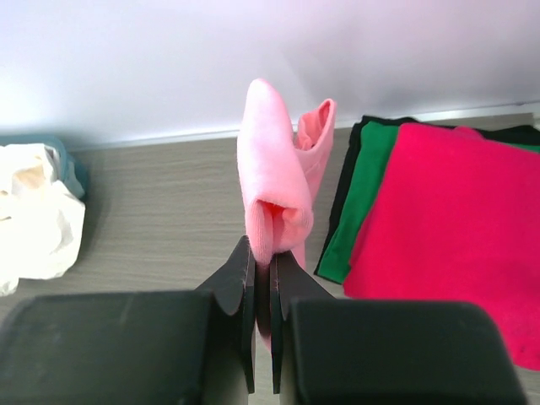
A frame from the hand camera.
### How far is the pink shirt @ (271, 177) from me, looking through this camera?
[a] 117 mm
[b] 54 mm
[a]

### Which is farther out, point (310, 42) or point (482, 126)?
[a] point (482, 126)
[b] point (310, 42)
[a]

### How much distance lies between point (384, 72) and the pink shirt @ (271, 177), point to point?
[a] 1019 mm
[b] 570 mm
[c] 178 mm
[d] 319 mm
[d]

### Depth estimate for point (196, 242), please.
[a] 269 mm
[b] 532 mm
[b]

